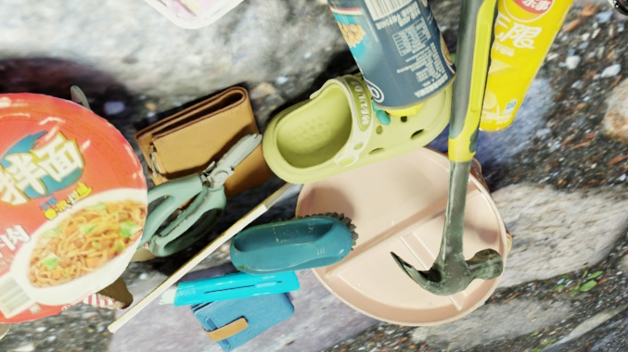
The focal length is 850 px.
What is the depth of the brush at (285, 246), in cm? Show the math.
Edge pixels: (229, 254), (356, 235)
Real span parallel to the image plane: about 13.4 cm
Span in the image = sqrt((356 - 229)^2 + (254 - 235)^2) = 128 px
Depth = focal length * real span / span in the image = 850 * 13.4 / 128 = 89.0 cm
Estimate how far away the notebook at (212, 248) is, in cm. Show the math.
Edge pixels: (108, 330), (293, 183)
Real span parallel to the image plane: about 23.7 cm
Span in the image = sqrt((293 - 108)^2 + (330 - 183)^2) = 236 px
Depth = focal length * real span / span in the image = 850 * 23.7 / 236 = 85.4 cm
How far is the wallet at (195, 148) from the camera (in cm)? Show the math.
Edge pixels: (149, 175), (259, 129)
Real span parallel to the image plane: about 11.1 cm
Span in the image = sqrt((259 - 149)^2 + (175 - 129)^2) = 119 px
Depth = focal length * real span / span in the image = 850 * 11.1 / 119 = 79.3 cm
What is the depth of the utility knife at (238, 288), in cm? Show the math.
Edge pixels: (161, 295), (297, 277)
Real span parallel to the image plane: about 15.5 cm
Span in the image = sqrt((297 - 161)^2 + (295 - 277)^2) = 137 px
Depth = focal length * real span / span in the image = 850 * 15.5 / 137 = 96.2 cm
